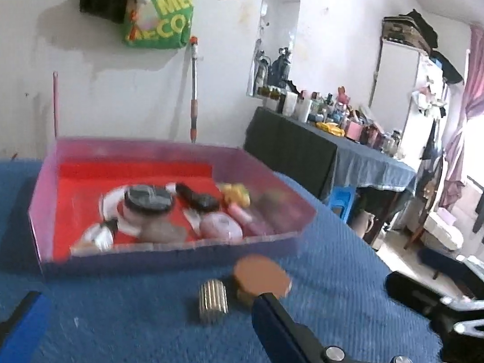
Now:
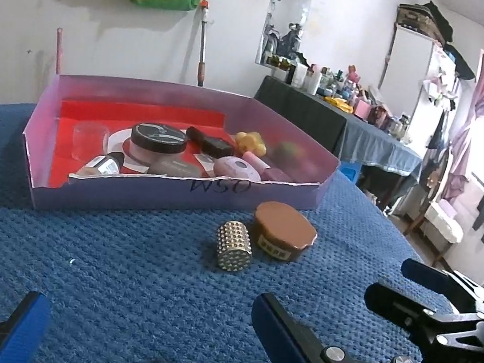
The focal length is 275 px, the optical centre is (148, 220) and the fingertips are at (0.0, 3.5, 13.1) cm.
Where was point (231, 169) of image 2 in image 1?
[215, 228]
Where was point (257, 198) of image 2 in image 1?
[238, 252]
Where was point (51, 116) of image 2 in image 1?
[51, 183]
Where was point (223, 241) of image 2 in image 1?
[203, 301]
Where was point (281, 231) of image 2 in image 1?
[256, 285]
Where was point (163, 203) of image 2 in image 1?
[154, 264]
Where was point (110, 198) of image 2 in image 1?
[107, 265]
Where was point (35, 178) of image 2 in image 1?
[41, 249]
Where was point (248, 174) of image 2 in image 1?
[229, 232]
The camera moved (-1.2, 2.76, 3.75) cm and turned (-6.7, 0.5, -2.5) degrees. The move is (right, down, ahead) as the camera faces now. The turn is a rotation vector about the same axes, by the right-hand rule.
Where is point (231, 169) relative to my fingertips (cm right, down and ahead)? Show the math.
In image 1: (215, 228)
Lens distortion: small
Without the rotation = (215, 228) rotated by (6.7, -0.5, 2.5) degrees = (213, 199)
Shift in y = 199 − 169 = 30 px
Pixels from centre = 199 − 220 = -21 px
Depth = (focal length × move down − pixels from centre × move ahead) / shift = (275 × 2.76 − (-21) × 3.75) / 30 = (759 − (-78.75)) / 30 = 837.75 / 30 = 27.9 cm
Right of the camera ≈ 8.8 cm
Down from the camera ≈ -5.4 cm
Offset = (right, down, depth) − fingertips = (8.8, -5.4, 27.9) − (0.0, 3.5, 13.1) = (8.8, -8.9, 14.8) cm
Between the fingers? no
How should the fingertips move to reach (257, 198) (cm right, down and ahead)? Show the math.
In image 1: (238, 252)
Lens distortion: too large to triangulate
Depth by eye ≈ 24.7 cm
Right of the camera ≈ 10.3 cm
Down from the camera ≈ -2.1 cm
Offset = (right, down, depth) − fingertips = (10.3, -2.1, 24.7) − (0.0, 3.5, 13.1) = (10.3, -5.6, 11.6) cm
Between the fingers? no
